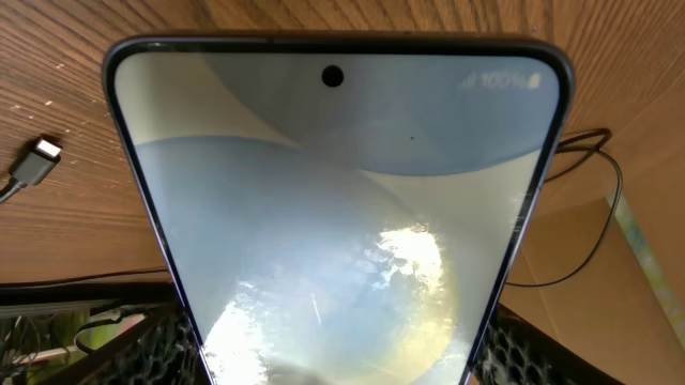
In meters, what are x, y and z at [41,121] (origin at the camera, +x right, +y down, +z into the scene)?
(-0.122, -0.029, 0.139)

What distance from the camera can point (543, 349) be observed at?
0.067 m

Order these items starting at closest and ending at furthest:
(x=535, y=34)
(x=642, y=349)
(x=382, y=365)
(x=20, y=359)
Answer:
(x=382, y=365) → (x=535, y=34) → (x=642, y=349) → (x=20, y=359)

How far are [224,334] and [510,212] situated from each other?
0.243ft

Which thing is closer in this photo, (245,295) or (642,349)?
(245,295)

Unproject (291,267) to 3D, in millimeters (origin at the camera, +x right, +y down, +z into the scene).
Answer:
(-11, 16, 77)

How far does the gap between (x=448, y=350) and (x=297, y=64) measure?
77 millimetres

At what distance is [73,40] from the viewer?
0.359 feet

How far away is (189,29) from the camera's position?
116mm

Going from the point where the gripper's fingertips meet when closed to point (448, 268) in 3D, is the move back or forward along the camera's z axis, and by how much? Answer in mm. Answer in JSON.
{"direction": "back", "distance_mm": 20}

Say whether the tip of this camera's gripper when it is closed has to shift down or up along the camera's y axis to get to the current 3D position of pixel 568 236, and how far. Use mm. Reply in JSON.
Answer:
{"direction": "down", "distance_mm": 72}

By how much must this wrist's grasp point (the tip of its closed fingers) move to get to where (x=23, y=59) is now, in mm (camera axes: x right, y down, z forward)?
(-103, -77, 16)

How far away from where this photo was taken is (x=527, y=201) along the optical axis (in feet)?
0.216

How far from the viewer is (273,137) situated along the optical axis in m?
0.061

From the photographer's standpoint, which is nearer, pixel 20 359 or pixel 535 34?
pixel 535 34

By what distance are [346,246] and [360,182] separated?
0.61 inches

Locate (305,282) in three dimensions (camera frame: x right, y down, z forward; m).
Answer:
(-0.008, 0.020, 0.079)

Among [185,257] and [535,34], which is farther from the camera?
[535,34]

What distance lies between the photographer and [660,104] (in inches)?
11.82

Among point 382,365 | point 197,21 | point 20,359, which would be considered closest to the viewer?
point 382,365

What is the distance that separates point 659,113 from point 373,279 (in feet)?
1.298

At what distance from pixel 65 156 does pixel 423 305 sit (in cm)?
17.9

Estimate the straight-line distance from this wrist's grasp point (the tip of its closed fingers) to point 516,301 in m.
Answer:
0.898

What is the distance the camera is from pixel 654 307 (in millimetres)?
750

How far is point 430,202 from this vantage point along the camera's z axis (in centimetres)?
6.7

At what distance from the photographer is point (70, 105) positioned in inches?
5.32

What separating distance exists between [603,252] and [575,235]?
66 mm
